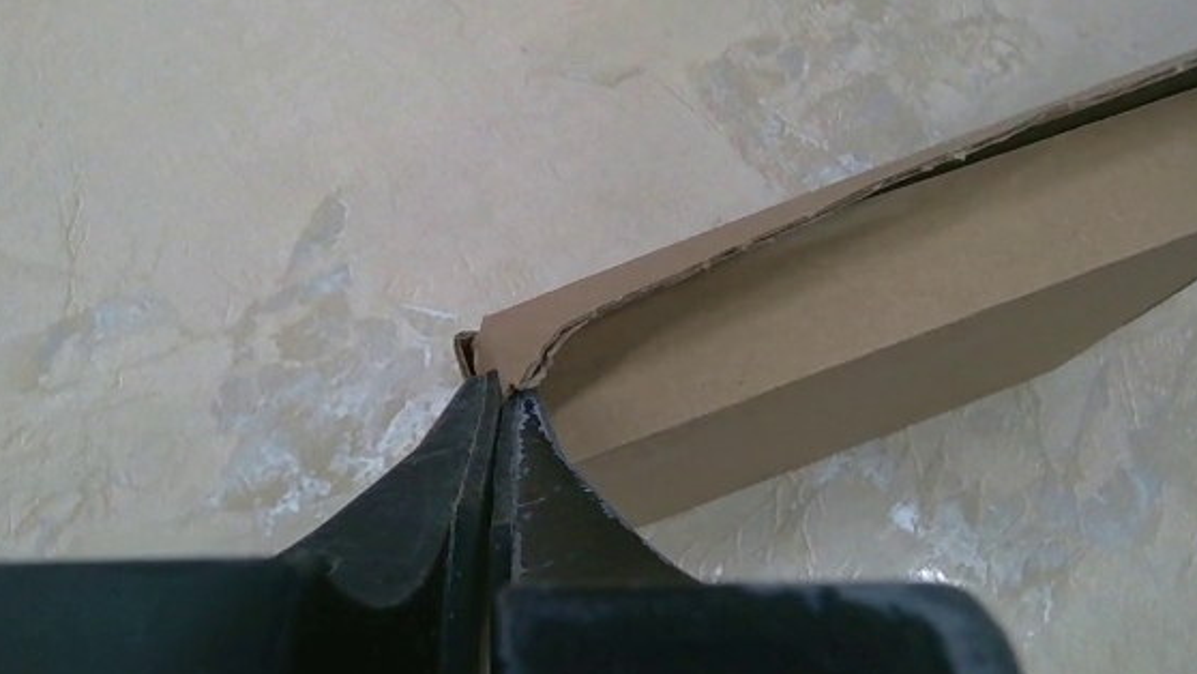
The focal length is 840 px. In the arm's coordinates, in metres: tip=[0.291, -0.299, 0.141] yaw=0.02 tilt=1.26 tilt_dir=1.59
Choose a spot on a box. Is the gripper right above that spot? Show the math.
Box: at (934, 280)
Where the gripper would land: (522, 509)
Offset right in the image ≈ 0.079 m
Offset up in the image ≈ 0.022 m
Image right, in the arm's axes = (cos(yaw), sin(yaw)) = (cos(0.02), sin(0.02)) = (1.000, 0.020)
Image up, in the arm's axes = (-sin(yaw), cos(yaw)) = (-0.020, 1.000)
Move = offset right × image right + offset up × image up = 0.079 × (1.000, 0.020) + 0.022 × (-0.020, 1.000) = (0.079, 0.024) m
Target = tip + move = (0.291, -0.299) + (0.079, 0.024) = (0.370, -0.275) m
Distance to move = √(0.079² + 0.024²) = 0.083 m
Lined up (within 0.02 m)? 0.083 ≥ 0.02, so no
